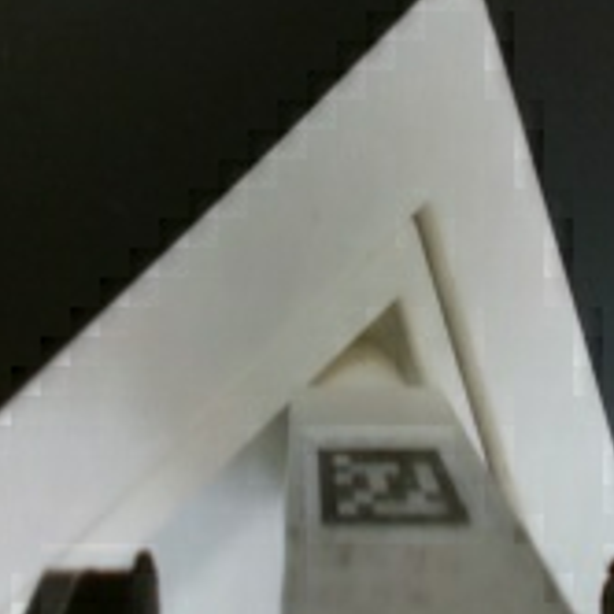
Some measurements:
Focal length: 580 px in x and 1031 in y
**Give me the range from the camera to the surface at <216, 338>. No need to be exact.**
Around 11 cm.

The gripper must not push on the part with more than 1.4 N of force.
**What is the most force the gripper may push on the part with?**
The gripper may push with at most 1.4 N of force.

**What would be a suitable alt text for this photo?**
A close, blurry view of a pale angular part and a block with a printed square marker against a dark background.

**Can you estimate how far the point at <386, 504> is from the surface at <334, 183>? No need to be exact.**
Around 5 cm.

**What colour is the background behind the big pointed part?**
The background is very dark, close to black.

**How far is the surface at <334, 183> from where the picture was taken? No need to be exact.**
Around 11 cm.

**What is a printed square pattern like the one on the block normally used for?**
It is normally used as a visual marker so a camera can identify and track the object.

**From where the camera is, is the surface at <116, 286> the more distant one compared to the point at <386, 504>? (yes/no)**
Yes.

